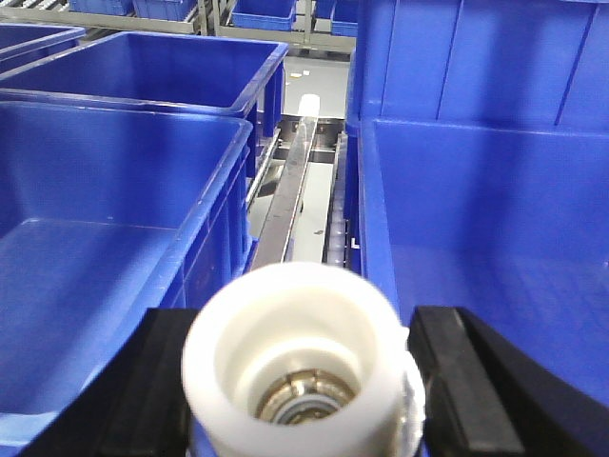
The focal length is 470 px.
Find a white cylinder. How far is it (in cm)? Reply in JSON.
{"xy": [288, 318], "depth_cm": 10.8}
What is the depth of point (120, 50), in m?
0.914
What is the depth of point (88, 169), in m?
0.590
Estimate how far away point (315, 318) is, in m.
0.108
